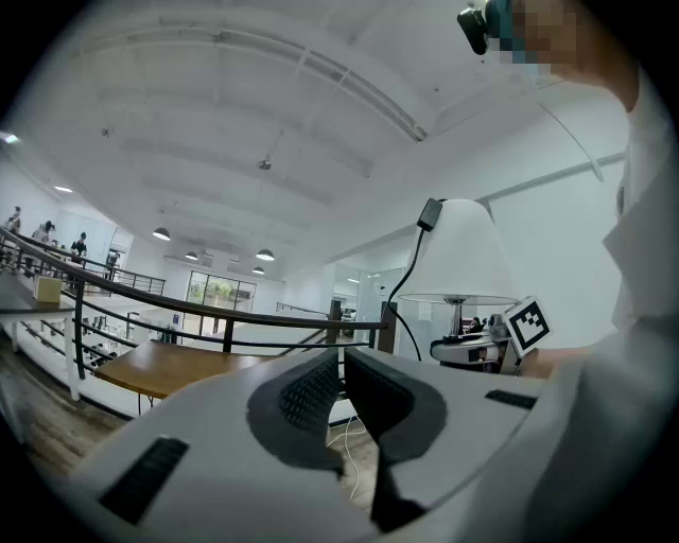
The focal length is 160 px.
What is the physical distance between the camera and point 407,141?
1924mm

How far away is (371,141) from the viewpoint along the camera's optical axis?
6.855 feet

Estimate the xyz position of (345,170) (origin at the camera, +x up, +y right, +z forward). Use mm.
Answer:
(1933, 90, 2758)

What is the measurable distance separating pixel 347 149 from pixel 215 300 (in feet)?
23.412

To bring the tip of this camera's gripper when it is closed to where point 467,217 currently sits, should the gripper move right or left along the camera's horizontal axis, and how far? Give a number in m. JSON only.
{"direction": "right", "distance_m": 0.177}

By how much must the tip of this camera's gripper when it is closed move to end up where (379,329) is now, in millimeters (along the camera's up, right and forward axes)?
(-615, 436, 1644)

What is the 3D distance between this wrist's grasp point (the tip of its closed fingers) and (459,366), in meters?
0.204

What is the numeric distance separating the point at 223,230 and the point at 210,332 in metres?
4.551

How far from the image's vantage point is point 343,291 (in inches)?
200.18

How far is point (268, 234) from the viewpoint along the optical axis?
206.17 inches

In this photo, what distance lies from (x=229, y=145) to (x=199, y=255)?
5153mm

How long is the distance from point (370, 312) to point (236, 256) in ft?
18.288

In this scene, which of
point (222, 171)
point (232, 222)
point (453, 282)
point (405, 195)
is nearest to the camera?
point (453, 282)

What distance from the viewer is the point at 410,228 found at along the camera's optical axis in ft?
6.025

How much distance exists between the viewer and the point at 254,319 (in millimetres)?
1089

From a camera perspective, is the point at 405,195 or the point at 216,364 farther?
the point at 405,195

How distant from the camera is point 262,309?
641.1cm

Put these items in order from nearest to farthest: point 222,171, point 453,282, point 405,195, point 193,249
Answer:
point 453,282, point 405,195, point 222,171, point 193,249

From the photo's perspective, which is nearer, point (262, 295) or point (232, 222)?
point (232, 222)

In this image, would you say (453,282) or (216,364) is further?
(216,364)

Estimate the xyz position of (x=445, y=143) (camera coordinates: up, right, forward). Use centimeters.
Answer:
(151.0, 123.2, 139.0)

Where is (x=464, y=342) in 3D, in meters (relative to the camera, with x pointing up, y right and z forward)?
(-0.112, 0.196, 0.205)

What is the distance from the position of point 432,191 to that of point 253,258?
6.826m

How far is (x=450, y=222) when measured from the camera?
0.655 feet

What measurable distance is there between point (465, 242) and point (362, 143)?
9.230 ft

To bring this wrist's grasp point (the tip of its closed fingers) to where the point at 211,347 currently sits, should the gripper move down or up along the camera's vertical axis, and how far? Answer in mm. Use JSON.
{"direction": "down", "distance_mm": 1088}

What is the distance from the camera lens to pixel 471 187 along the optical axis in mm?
1146
